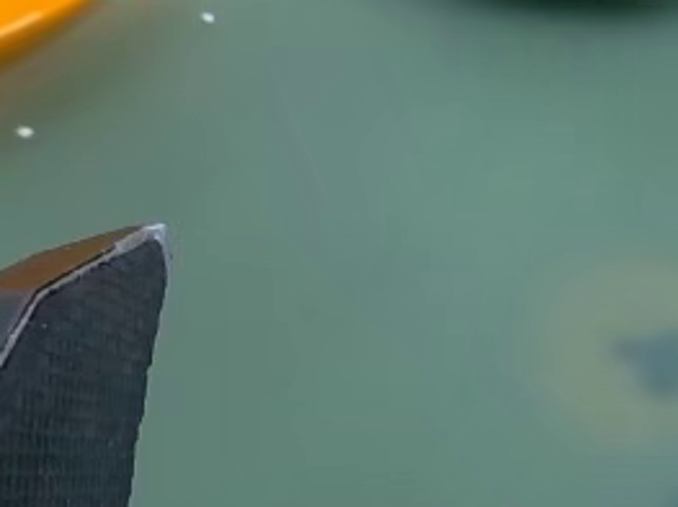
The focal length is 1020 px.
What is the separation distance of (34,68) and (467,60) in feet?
0.317

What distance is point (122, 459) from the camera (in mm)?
91

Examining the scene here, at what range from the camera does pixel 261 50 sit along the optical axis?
0.233 metres

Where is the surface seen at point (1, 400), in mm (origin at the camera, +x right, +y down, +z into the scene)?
(-22, 10, 71)

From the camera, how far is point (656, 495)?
6.50 inches

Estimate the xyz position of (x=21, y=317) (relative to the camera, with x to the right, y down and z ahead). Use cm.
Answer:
(-2.3, 0.4, 7.6)

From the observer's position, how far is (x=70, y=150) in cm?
21.0

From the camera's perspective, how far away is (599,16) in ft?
0.812

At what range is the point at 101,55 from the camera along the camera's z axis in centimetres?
22.9

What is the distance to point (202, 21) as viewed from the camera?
23.9 cm

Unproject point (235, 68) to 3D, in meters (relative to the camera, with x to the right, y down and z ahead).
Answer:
(-0.023, -0.042, 0.229)

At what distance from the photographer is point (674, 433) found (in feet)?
0.568

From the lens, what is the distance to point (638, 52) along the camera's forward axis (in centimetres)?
23.9

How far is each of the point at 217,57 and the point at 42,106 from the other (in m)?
0.040
